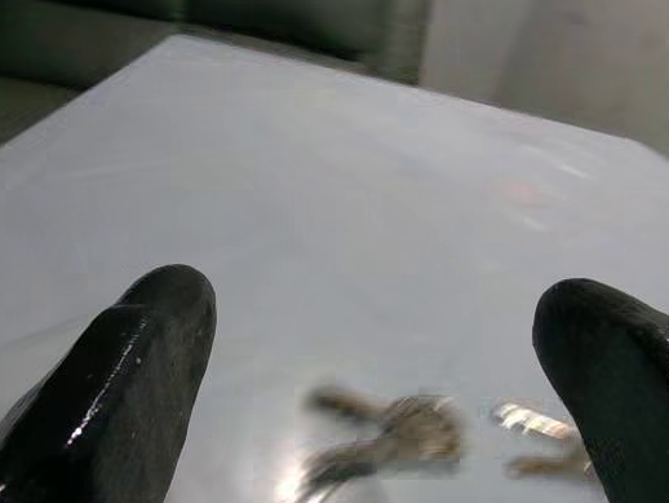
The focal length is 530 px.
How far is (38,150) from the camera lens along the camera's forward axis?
325 mm

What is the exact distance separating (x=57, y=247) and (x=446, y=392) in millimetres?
185

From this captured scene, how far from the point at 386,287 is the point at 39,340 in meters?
0.162

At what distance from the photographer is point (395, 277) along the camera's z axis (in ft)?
0.957

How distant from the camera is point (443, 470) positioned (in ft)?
0.596

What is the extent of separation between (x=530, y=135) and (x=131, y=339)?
29.11 inches

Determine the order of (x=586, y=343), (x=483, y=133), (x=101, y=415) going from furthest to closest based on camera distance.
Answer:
(x=483, y=133) → (x=586, y=343) → (x=101, y=415)

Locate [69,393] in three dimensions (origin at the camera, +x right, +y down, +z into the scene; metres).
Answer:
(-0.031, 0.017, 0.062)

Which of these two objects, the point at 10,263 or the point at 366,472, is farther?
the point at 10,263

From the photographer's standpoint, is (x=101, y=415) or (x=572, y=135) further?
(x=572, y=135)

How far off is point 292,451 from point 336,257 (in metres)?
0.137

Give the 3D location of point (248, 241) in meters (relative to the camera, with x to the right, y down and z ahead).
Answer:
(-0.047, -0.006, 0.288)

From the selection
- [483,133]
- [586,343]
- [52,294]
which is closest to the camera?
[586,343]

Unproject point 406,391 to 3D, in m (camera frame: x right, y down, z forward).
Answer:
(0.029, 0.056, 0.211)

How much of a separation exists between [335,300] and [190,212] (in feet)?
0.340

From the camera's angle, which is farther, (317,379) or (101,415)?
(317,379)

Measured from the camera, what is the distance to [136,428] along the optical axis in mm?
67

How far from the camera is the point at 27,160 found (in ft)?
1.017

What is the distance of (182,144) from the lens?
15.38 inches

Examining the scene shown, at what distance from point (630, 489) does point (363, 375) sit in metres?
0.144

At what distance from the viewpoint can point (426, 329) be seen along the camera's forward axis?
10.03 inches

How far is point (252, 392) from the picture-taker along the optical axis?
0.631 ft

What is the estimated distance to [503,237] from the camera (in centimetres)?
38.1
